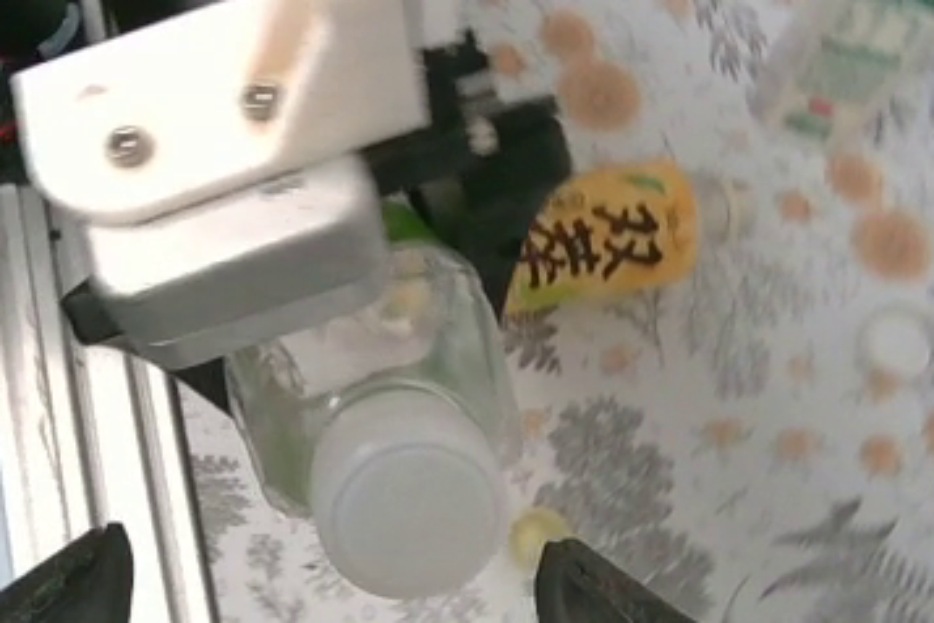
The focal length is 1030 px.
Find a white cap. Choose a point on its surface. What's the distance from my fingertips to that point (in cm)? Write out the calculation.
Where the fingertips would meet: pixel (333, 558), depth ≈ 14.9 cm
White cap: pixel (406, 482), depth ≈ 16.3 cm
Ahead = object depth - fingertip depth = 16.3 - 14.9 = 1.4 cm
Right of the fingertips ≈ 1.1 cm
Down from the fingertips ≈ -1.0 cm
Total distance = √(ahead² + right² + down²) = √(1.4² + 1.1² + (-1.0)²) = 2.0 cm
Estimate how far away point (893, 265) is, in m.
0.532
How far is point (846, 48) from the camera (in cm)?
47.7
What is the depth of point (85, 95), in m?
0.149
